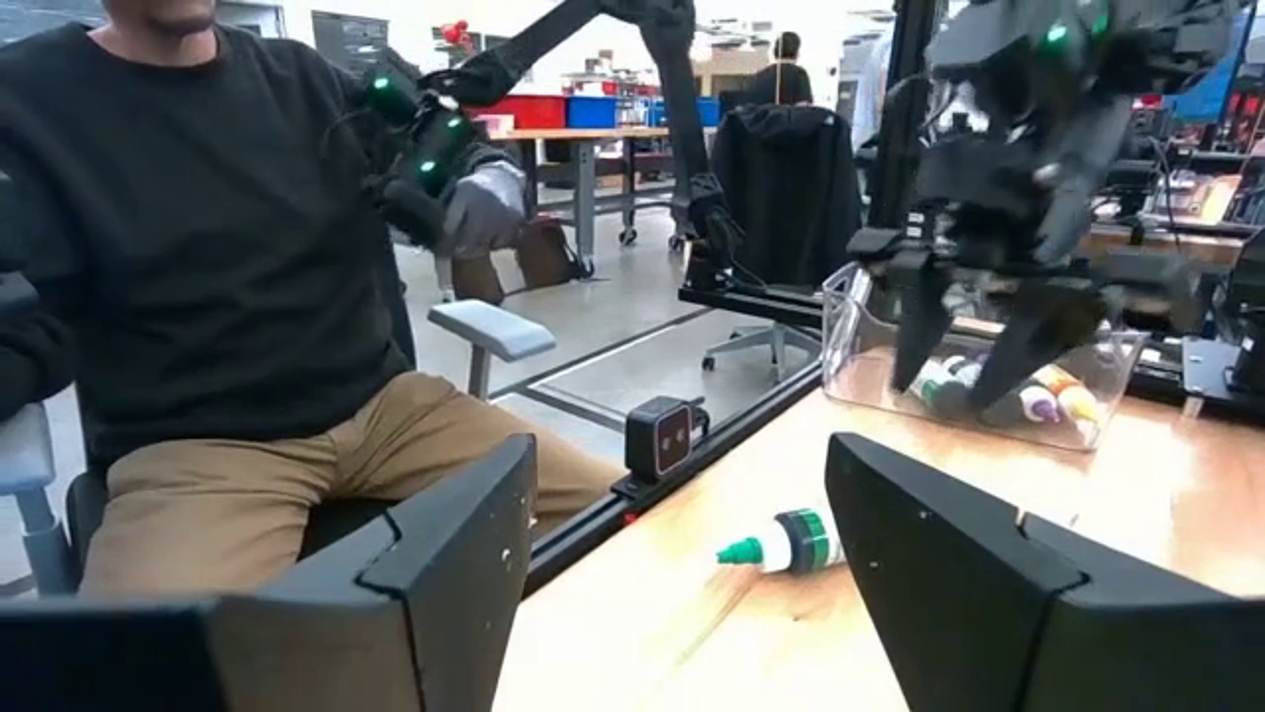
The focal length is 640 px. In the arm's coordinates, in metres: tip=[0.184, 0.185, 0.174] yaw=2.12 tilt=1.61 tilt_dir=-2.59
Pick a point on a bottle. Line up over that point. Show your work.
Bottle: pixel (797, 546)
Going straight down, the gripper lands: below the image
Gap right in the image ≈ 0.083 m
Gap up in the image ≈ 0.204 m
Image right, in the arm's axes = (cos(yaw), sin(yaw)) = (cos(2.12), sin(2.12)) = (-0.522, 0.853)
Image up, in the arm's axes = (-sin(yaw), cos(yaw)) = (-0.853, -0.522)
Move = gap right · image right + gap up · image up = 0.083 · (-0.522, 0.853) + 0.204 · (-0.853, -0.522) = (-0.217, -0.036) m
Goal = tip + move = (0.184, 0.185) + (-0.217, -0.036) = (-0.033, 0.149) m
Length of the move = √((-0.217)² + (-0.036)²) = 0.220 m
Lined up before the move (within 0.02 m)? 0.220 ≥ 0.02, so no
